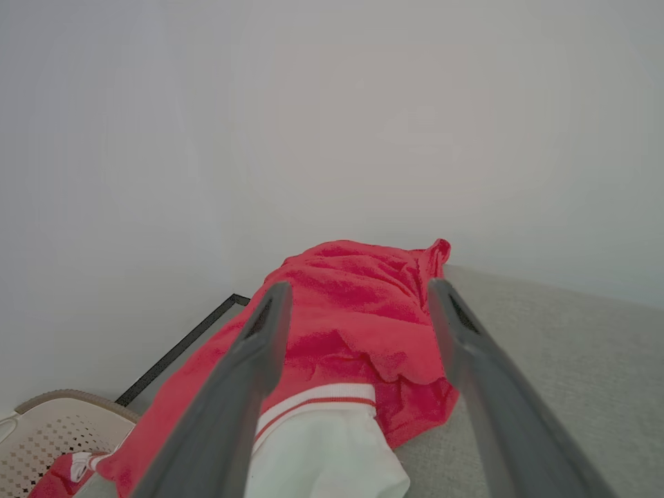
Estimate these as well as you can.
Please verify whether the lens is less than 1000 mm from pixel x=144, y=280.
Yes
Please report the distance between the lens and pixel x=473, y=182. I need it in mm.
433
I'm checking: pixel x=207, y=179 further than 400 mm from the camera?
Yes
Estimate depth: pixel x=88, y=61. I need it in mm.
489
